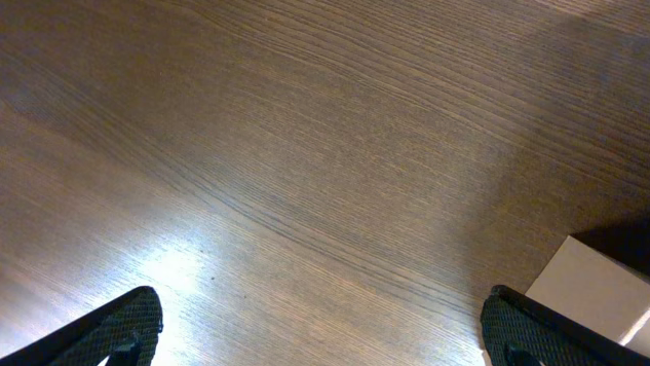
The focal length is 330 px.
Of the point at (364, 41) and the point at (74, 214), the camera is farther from the point at (74, 214).
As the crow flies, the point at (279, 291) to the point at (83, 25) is 351 mm.
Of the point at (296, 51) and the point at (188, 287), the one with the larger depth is the point at (188, 287).
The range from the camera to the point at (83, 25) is 355 mm.
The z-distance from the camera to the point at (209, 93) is 332 mm.
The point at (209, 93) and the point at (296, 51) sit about 97 mm from each other.
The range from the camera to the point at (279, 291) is 349 mm.
